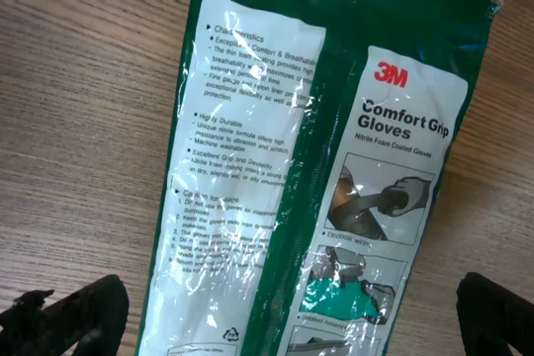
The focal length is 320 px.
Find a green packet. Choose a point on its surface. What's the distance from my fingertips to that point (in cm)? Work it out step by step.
Where the fingertips would meet: at (292, 292), depth ≈ 9.5 cm
Green packet: at (327, 83), depth ≈ 13.9 cm
Ahead = object depth - fingertip depth = 13.9 - 9.5 = 4.4 cm
Right of the fingertips ≈ 1.5 cm
Down from the fingertips ≈ -7.5 cm
Distance = sqrt(ahead^2 + right^2 + down^2) = sqrt(4.4^2 + 1.5^2 + (-7.5)^2) = 8.8 cm
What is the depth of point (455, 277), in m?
0.188
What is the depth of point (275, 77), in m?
0.136
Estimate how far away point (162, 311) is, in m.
0.156
